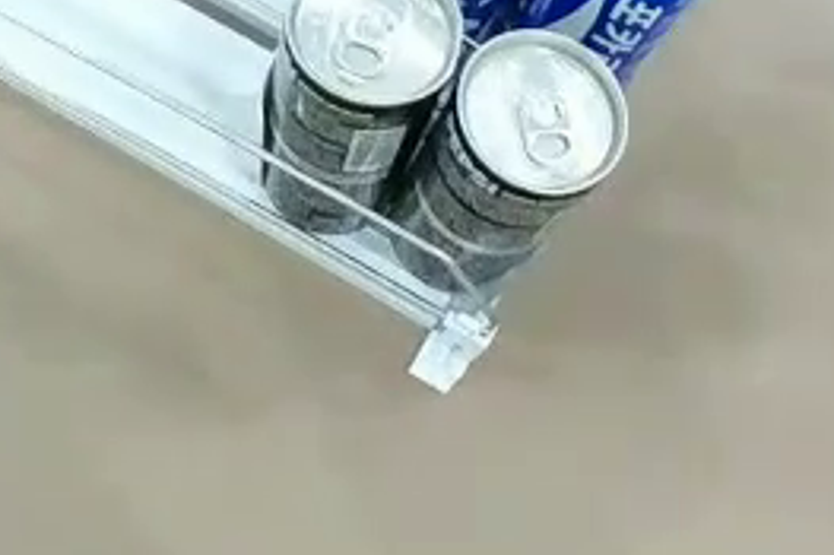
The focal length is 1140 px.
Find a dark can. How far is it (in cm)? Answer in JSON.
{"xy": [531, 131], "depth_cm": 32.1}
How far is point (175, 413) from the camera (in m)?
0.416
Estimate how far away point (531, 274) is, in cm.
44.7
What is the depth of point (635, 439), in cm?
43.7
